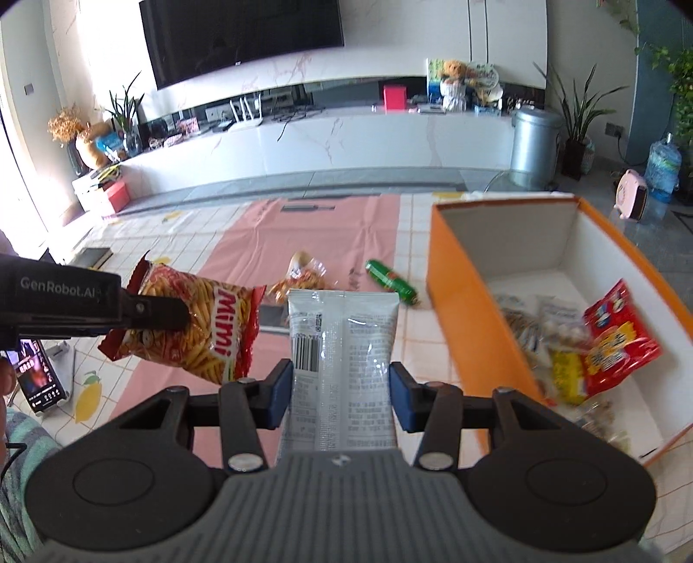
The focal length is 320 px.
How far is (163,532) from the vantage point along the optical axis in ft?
0.114

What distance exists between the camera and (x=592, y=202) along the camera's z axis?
1.271 m

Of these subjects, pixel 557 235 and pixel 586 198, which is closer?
pixel 557 235

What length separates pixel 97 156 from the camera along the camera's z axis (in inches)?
66.55

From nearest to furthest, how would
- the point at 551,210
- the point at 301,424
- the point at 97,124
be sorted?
the point at 301,424
the point at 551,210
the point at 97,124

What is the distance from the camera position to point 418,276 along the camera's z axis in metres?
0.404

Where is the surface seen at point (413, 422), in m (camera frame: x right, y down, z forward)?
(0.021, 0.039, 0.090)

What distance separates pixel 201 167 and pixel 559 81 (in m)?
2.211

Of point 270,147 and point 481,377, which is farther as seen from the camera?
point 270,147

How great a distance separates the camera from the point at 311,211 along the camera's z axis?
552 mm

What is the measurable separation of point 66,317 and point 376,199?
0.531m

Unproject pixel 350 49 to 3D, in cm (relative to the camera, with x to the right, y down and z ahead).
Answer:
(4.4, -132.1, 140.7)

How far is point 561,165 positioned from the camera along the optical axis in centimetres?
150.3

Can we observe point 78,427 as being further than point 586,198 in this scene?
No

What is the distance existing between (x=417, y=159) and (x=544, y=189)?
69.5cm

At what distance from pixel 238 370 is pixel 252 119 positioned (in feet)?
6.201

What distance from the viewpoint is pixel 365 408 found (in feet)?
0.440

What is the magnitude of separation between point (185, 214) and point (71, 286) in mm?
629

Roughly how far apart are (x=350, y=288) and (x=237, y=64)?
1.743 m

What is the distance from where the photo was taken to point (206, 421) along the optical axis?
0.081 m

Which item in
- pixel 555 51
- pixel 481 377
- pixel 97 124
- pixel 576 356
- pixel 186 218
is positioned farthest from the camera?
pixel 97 124

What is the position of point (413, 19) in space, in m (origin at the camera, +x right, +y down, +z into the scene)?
(0.376, -1.445, 1.240)

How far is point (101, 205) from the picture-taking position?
1770 millimetres
